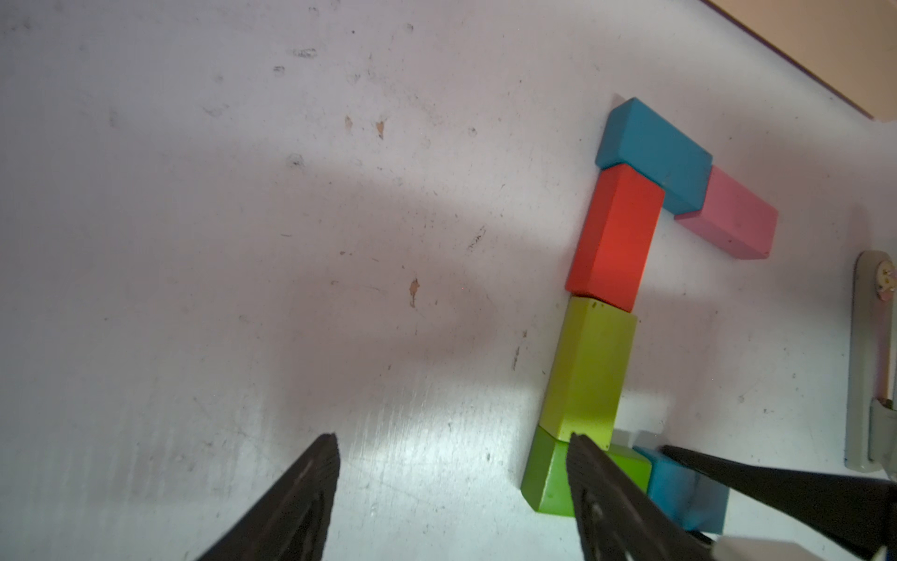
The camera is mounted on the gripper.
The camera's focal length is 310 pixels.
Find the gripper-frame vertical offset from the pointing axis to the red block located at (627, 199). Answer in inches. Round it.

Up by 2 in.

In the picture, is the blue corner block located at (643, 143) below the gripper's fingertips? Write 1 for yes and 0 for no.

0.

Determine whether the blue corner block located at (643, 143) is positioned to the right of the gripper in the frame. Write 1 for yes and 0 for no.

1

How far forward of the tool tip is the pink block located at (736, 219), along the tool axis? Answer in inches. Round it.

Around 4 in.

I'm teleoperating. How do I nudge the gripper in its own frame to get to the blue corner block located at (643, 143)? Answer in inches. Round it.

Right by 4 in, up by 3 in and forward by 4 in.

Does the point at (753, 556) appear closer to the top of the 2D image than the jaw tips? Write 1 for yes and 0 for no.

0.

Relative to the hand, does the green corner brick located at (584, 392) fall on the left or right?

Right.

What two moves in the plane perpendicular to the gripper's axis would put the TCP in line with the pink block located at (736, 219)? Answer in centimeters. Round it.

Right by 16 cm and up by 4 cm.

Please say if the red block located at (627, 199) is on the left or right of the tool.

Right.

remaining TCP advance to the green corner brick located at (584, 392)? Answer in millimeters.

Around 39 mm.

